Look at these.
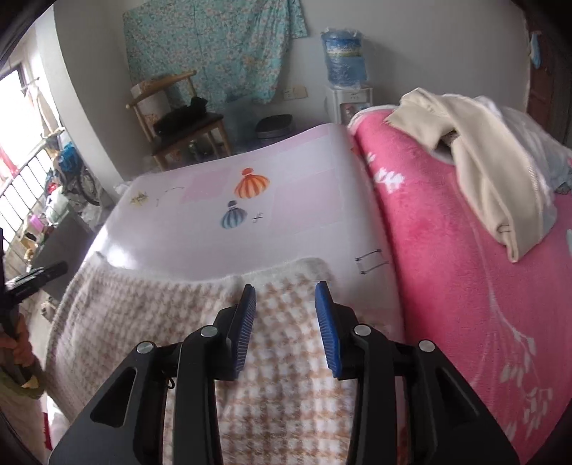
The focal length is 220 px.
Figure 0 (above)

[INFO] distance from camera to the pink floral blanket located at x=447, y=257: 0.172 metres
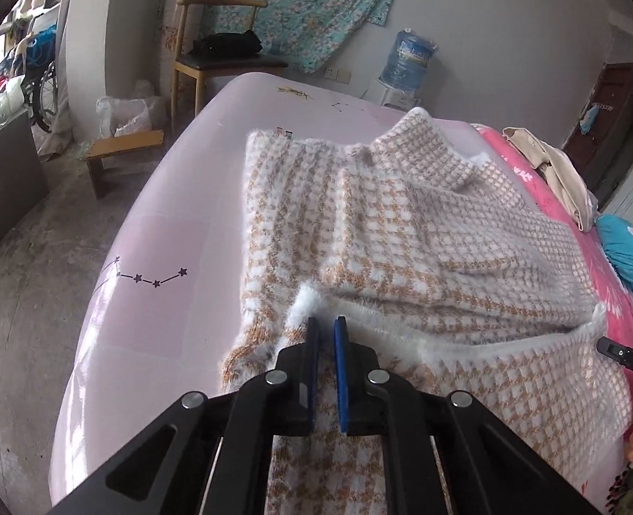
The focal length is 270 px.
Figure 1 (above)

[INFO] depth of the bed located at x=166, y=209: 0.176 metres
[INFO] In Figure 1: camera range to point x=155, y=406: 0.099 metres
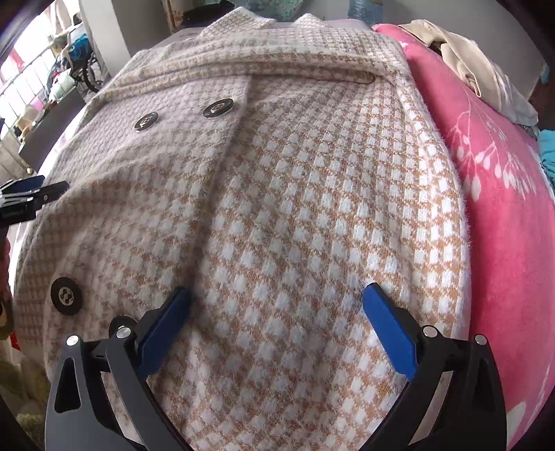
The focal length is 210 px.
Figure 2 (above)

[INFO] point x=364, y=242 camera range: 0.106 metres
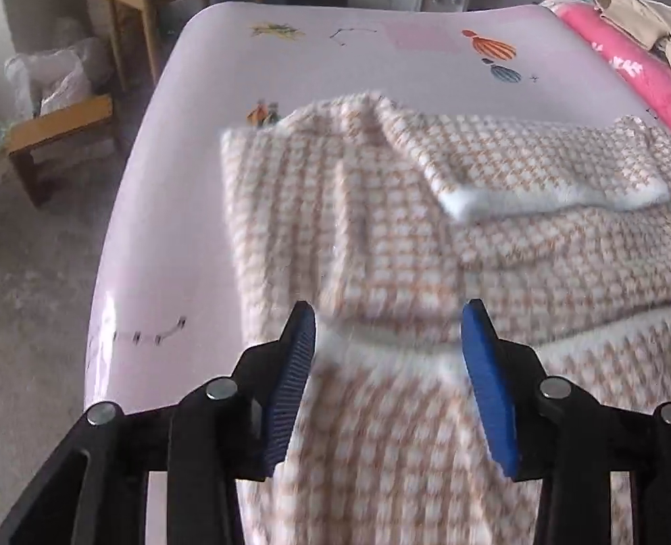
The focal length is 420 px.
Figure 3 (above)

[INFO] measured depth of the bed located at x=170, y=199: 0.287 metres
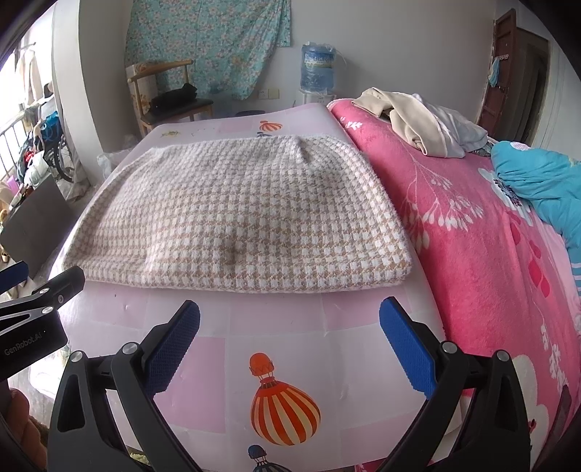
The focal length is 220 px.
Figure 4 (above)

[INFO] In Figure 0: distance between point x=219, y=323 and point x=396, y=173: 0.276 metres
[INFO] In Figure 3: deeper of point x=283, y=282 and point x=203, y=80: point x=203, y=80
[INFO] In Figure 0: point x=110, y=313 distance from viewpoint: 0.165 metres
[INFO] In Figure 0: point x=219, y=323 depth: 0.081 metres
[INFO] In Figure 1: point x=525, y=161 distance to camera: 0.473 metres
